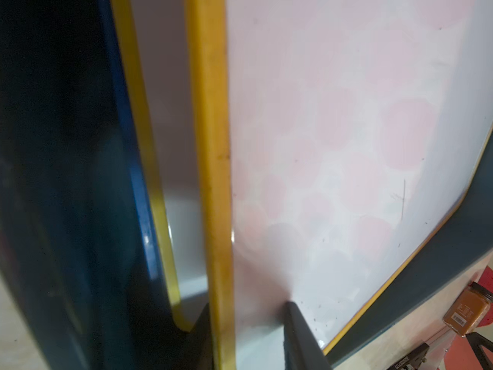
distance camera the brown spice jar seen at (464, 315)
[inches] 21.0
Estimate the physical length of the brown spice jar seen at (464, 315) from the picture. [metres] 0.106
